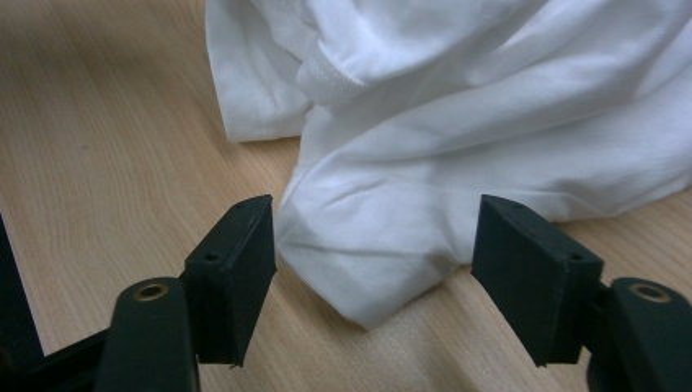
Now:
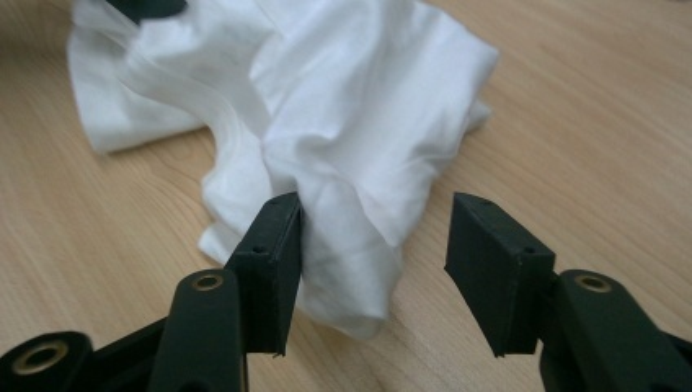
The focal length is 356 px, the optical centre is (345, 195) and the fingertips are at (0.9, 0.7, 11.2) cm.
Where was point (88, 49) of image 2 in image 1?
[230, 23]
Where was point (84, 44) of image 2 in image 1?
[226, 16]
